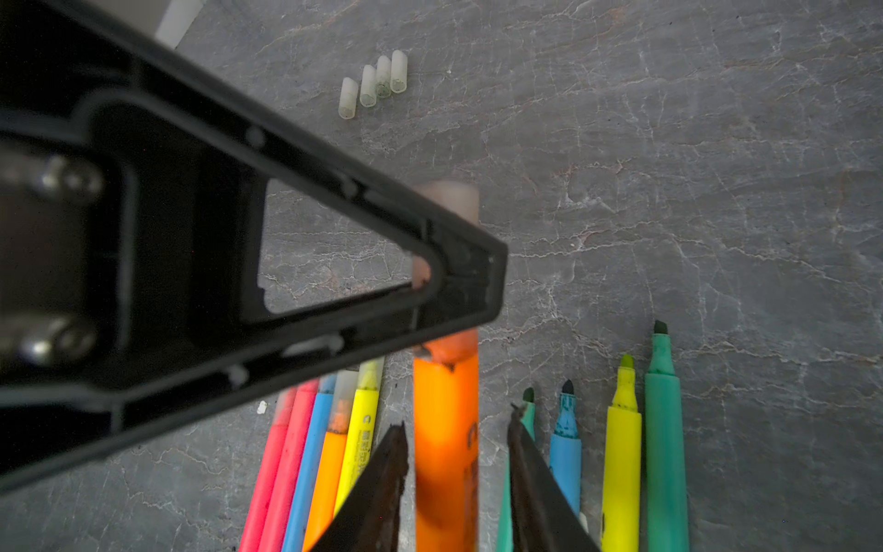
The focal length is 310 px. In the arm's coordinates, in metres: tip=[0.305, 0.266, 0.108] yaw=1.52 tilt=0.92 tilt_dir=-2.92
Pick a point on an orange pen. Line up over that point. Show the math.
Orange pen: pixel (444, 459)
Where the gripper would land: (449, 443)
Error right in the picture ≈ 0.005 m
Error up in the picture ≈ -0.002 m
Picture right, in the arm's axes = (cos(yaw), sin(yaw)) = (cos(1.52), sin(1.52)) = (0.051, 0.999)
Picture up, in the arm's axes = (-sin(yaw), cos(yaw)) = (-0.999, 0.051)
Move = error right × picture right + error up × picture up = 0.005 × (0.051, 0.999) + (-0.002) × (-0.999, 0.051) = (0.002, 0.005) m
Goal = tip + move = (0.305, 0.266) + (0.002, 0.005) = (0.307, 0.271) m
Distance to move = √(0.002² + 0.005²) = 0.005 m
Lined up to begin with (within 0.02 m)? 0.005 < 0.02, so yes
